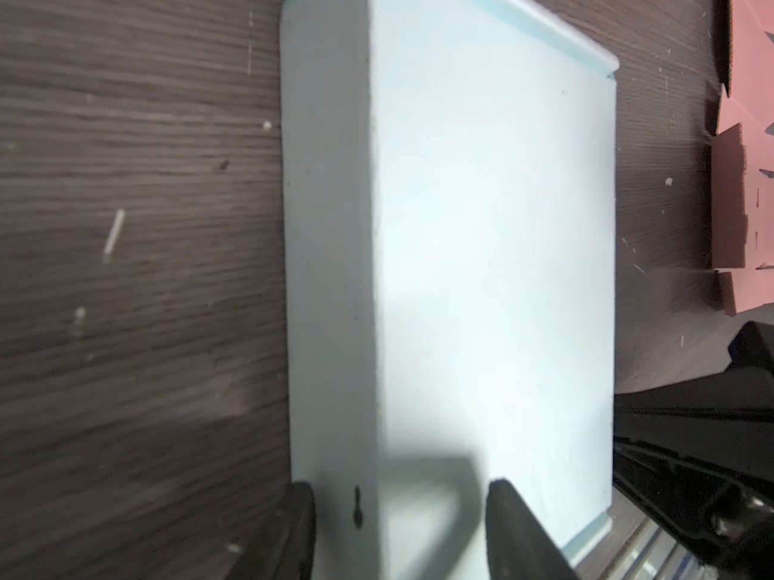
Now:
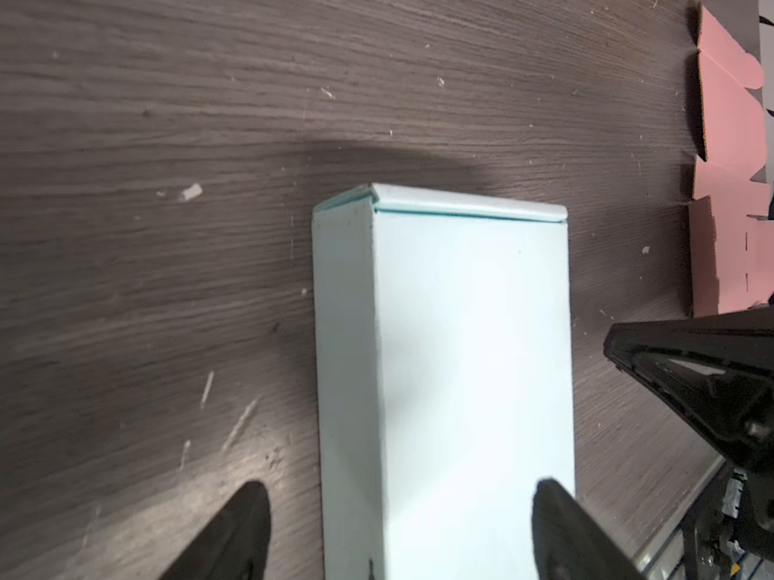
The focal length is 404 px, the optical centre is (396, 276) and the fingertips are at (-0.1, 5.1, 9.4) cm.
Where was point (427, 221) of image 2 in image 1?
out of view
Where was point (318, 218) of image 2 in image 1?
[289, 14]
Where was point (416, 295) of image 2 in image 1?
[427, 97]
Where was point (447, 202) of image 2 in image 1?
out of view
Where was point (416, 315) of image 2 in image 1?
[426, 127]
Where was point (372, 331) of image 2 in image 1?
[366, 135]
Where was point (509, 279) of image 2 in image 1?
[548, 124]
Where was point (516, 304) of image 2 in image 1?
[555, 161]
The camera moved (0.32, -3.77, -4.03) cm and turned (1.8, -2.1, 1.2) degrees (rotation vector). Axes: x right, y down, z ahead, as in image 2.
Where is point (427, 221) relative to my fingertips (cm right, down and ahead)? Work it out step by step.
Match in image 1: out of view, so can't triangulate
Depth by eye ≈ 12.8 cm
Right of the camera = (x - centre x) × depth / focal length = (427 - 396) × 12.8 / 404 = 1.0 cm
Down from the camera = (y - centre y) × depth / focal length = (221 - 276) × 12.8 / 404 = -1.7 cm
Offset = (right, down, depth) - fingertips = (1.0, -1.7, 12.8) - (-0.1, 5.1, 9.4) = (1.1, -6.8, 3.4) cm
Would closing now pinch that exact spot? no
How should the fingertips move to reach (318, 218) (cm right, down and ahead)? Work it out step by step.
Match in image 1: (289, 14)
Lens distortion: small
Corrected for the turn = (289, 14) rotated by (-1.8, 2.1, -1.2) degrees = (301, 36)
Parallax in y = 36 - 218 = -182 px
Pixels from centre = 36 - 276 = -240 px
Depth = (focal length × move down - pixels from centre × move ahead) / parallax = (404 × (-3.77) - (-240) × (-4.03)) / (-182) = (-1523.08 - 967.2) / (-182) = -2490.28 / (-182) = 13.7 cm
Right of the camera ≈ -2.6 cm
Down from the camera ≈ -1.8 cm
Offset = (right, down, depth) - fingertips = (-2.6, -1.8, 13.7) - (-0.1, 5.1, 9.4) = (-2.5, -6.9, 4.3) cm
Would closing now pinch that exact spot? no
